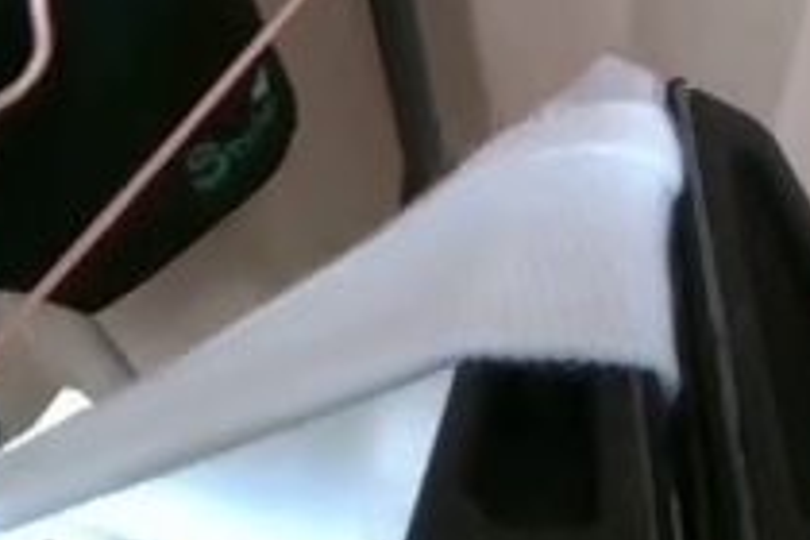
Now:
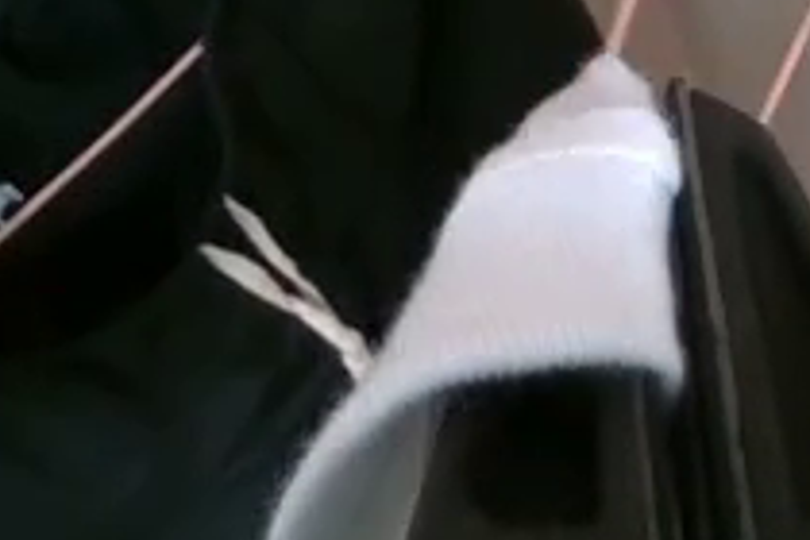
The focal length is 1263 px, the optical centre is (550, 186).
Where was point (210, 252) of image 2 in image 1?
out of view
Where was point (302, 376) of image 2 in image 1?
out of view
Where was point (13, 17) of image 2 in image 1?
out of view
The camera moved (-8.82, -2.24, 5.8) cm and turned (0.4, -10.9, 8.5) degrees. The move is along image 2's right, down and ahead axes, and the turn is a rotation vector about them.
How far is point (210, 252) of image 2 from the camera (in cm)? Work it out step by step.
Same point in image 1: out of view, so can't triangulate
Depth ~ 49.2 cm
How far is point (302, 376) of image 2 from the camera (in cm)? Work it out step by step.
Same point in image 1: out of view, so can't triangulate
Depth ~ 65.4 cm
